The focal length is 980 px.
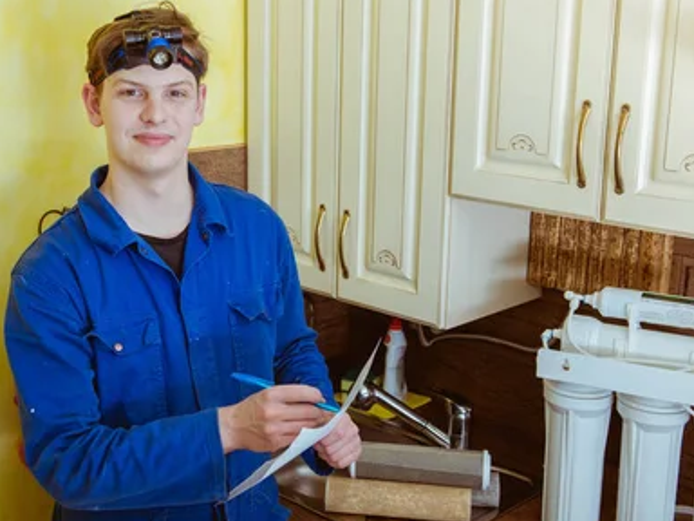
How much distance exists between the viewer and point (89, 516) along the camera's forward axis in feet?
5.38

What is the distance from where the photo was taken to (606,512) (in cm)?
193

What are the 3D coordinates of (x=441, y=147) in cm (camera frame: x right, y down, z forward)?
(18, -21, 185)

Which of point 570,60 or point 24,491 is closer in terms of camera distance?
point 570,60

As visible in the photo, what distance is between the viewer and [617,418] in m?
2.11

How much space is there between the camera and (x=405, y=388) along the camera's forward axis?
2402 mm

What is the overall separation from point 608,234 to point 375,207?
0.46 meters

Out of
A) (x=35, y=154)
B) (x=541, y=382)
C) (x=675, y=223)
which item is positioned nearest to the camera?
(x=675, y=223)

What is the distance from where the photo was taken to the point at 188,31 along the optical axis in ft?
5.47

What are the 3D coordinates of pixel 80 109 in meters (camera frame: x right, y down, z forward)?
(-0.53, -0.30, 1.92)

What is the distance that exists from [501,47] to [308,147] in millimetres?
548

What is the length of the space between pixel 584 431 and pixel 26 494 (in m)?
1.10

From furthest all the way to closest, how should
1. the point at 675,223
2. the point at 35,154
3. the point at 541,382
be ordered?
the point at 541,382 > the point at 35,154 > the point at 675,223

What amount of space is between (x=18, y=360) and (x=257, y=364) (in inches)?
16.6

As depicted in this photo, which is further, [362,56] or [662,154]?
[362,56]

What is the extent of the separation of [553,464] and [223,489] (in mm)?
646

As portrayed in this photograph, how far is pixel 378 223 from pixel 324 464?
0.52 m

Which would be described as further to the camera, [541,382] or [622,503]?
[541,382]

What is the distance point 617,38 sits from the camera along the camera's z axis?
1.58m

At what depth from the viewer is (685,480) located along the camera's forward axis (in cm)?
201

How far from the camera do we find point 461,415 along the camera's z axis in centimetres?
219

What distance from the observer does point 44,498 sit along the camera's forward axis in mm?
1985

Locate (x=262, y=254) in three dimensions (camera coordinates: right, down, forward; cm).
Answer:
(-15, -1, 178)
